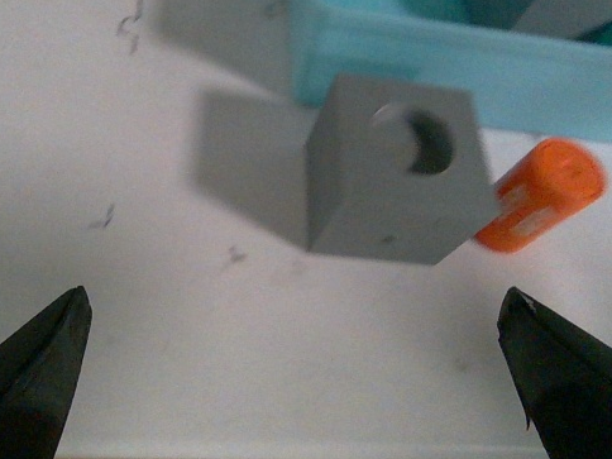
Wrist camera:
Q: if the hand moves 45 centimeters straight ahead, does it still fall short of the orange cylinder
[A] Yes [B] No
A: [B] No
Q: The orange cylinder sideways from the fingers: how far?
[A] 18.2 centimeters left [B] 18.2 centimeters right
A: [B] 18.2 centimeters right
